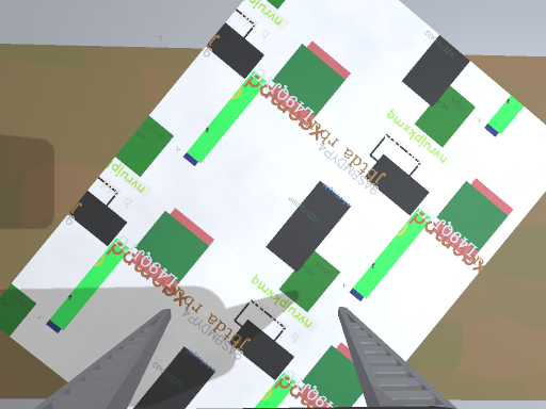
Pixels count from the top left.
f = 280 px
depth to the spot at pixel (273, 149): 6.5 in
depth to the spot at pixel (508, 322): 6.7 in
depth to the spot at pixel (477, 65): 6.6 in
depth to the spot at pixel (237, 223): 6.5 in
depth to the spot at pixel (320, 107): 6.5 in
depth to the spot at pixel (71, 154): 6.5 in
